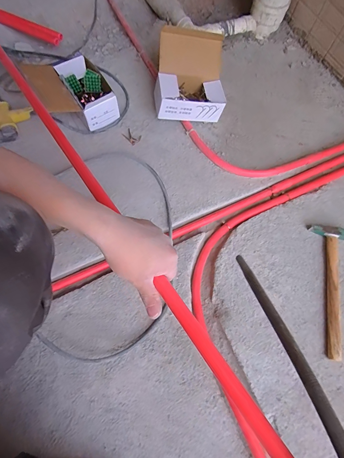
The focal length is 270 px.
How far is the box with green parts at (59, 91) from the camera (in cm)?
74.4
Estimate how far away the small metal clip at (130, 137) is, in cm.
78.2
